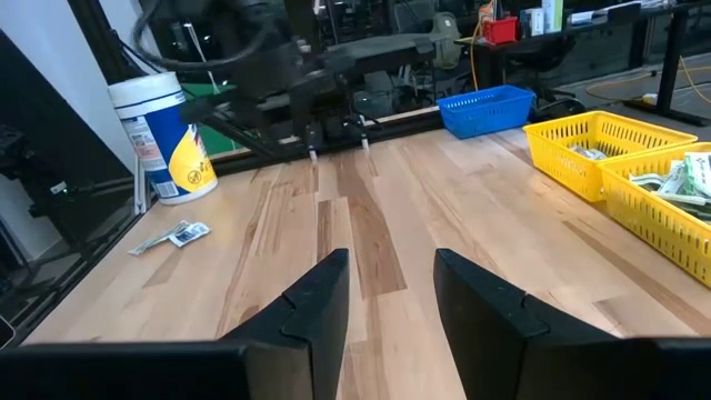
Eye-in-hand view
the surface at (643, 251) depth from viewpoint: 12.6 inches
camera depth of the surface at (41, 336): 14.9 inches
the surface at (512, 39) distance from lens: 94.7 inches
lens-to-surface at (377, 188) distance: 21.6 inches
farther object (the surface at (290, 182) | the surface at (81, 90)): the surface at (81, 90)
distance from the surface at (512, 39) to the surface at (377, 188): 92.8 inches
distance between the surface at (643, 251) and the surface at (529, 287): 4.4 inches
sensor-to-surface at (529, 287) distance: 12.2 inches
